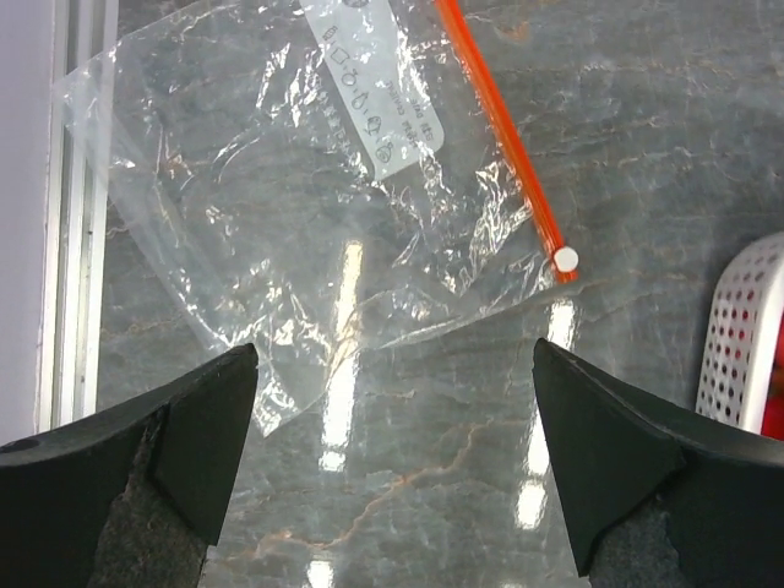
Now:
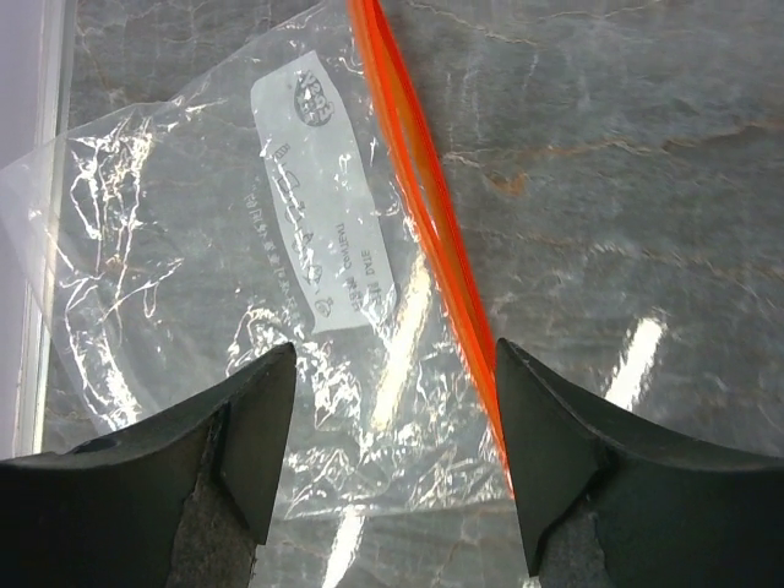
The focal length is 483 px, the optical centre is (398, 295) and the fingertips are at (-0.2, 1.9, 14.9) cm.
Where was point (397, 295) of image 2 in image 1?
[444, 129]
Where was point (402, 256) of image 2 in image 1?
[444, 97]
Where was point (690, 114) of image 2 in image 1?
out of view
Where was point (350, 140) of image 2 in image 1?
[390, 13]
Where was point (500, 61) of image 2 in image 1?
out of view
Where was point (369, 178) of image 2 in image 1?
[409, 40]
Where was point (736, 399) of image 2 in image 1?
[698, 162]
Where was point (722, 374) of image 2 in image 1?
[686, 145]
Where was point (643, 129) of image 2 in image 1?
out of view
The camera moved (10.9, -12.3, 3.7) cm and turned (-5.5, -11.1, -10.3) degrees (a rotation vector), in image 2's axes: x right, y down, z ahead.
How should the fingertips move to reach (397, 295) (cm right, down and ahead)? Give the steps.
Match in image 1: (444, 129)
Lens distortion: small
Without the rotation = (444, 129) rotated by (5.5, 11.1, 10.3) degrees = (581, 87)
Shift in y = 87 - 295 = -208 px
Pixels from centre = 87 - 295 = -208 px
Depth = (focal length · move down - pixels from centre · move ahead) / shift = (483 · (-12.3) - (-208) · 3.7) / (-208) = (-5940.9 - (-769.6)) / (-208) = -5171.3 / (-208) = 24.9 cm
Right of the camera = (x - centre x) · depth / focal length = (397 - 398) · 24.9 / 483 = -0.1 cm
Down from the camera = (y - centre y) · depth / focal length = (295 - 295) · 24.9 / 483 = 0.0 cm
From the fingertips = (right, down, depth) - fingertips = (-0.1, 0.0, 24.9) - (-0.2, 1.9, 14.9) = (0.1, -1.9, 10.0) cm
Between the fingers? no
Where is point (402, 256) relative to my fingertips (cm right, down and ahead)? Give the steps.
Match in image 1: (444, 97)
Lens distortion: small
Without the rotation = (444, 97) rotated by (5.5, 11.1, 10.3) degrees = (589, 51)
Shift in y = 51 - 256 = -205 px
Pixels from centre = 51 - 295 = -244 px
Depth = (focal length · move down - pixels from centre · move ahead) / shift = (483 · (-12.3) - (-244) · 3.7) / (-205) = (-5940.9 - (-902.8)) / (-205) = -5038.1 / (-205) = 24.6 cm
Right of the camera = (x - centre x) · depth / focal length = (402 - 398) · 24.6 / 483 = 0.2 cm
Down from the camera = (y - centre y) · depth / focal length = (256 - 295) · 24.6 / 483 = -2.0 cm
From the fingertips = (right, down, depth) - fingertips = (0.2, -2.0, 24.6) - (-0.2, 1.9, 14.9) = (0.4, -3.9, 9.7) cm
Between the fingers? no
